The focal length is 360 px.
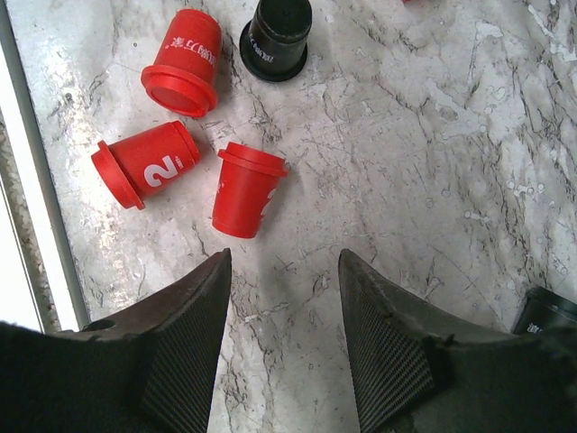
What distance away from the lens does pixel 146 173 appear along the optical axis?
0.529ft

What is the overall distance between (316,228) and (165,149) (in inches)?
3.65

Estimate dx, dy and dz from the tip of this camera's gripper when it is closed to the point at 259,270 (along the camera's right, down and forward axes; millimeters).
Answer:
(-12, 11, 54)

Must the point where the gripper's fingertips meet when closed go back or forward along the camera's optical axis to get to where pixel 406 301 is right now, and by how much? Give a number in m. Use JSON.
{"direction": "back", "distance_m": 0.058}

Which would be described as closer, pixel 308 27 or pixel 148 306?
pixel 148 306

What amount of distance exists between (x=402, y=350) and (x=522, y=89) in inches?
8.91

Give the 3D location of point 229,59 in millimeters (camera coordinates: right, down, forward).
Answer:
(-33, -87, 192)

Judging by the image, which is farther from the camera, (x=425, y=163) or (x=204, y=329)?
(x=425, y=163)

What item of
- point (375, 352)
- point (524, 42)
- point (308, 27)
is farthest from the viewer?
point (524, 42)

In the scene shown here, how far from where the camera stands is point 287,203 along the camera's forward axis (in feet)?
0.664

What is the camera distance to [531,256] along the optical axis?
0.755ft

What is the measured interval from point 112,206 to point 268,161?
0.294ft

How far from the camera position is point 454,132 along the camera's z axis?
216 millimetres

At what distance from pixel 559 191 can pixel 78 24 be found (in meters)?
0.302

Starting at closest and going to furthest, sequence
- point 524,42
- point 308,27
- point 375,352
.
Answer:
point 375,352, point 308,27, point 524,42

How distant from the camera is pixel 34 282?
18.4 centimetres

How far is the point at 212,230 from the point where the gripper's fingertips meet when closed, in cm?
6.2

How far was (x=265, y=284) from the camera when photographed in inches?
8.01

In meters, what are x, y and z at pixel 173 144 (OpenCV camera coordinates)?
(-0.055, -0.035, 0.166)

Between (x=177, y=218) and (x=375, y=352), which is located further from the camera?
(x=177, y=218)

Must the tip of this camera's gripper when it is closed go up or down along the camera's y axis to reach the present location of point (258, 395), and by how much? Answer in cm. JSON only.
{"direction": "down", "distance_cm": 8.6}

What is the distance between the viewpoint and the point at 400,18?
0.206 metres

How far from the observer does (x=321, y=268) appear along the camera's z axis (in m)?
0.208

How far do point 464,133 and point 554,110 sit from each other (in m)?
0.066

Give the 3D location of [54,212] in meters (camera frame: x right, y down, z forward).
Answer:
(-0.124, -0.003, 0.184)

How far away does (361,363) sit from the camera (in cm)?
10.2
